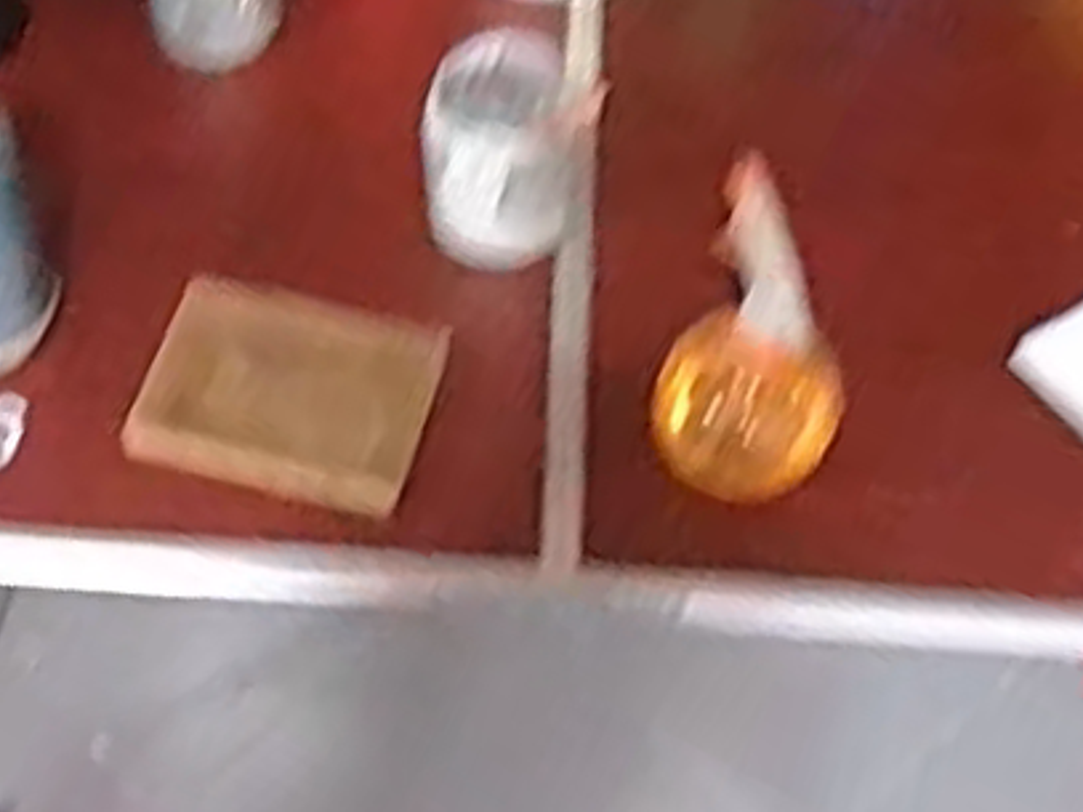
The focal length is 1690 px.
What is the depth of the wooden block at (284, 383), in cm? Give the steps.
Edges: (152, 361), (426, 431)
Actual span ~ 15.2 cm
Span in pixels = sqrt((426 - 152)**2 + (431 - 361)**2) = 283 px
Distance = focal length * actual span / span in pixels = 1690 * 15.2 / 283 = 90.8 cm
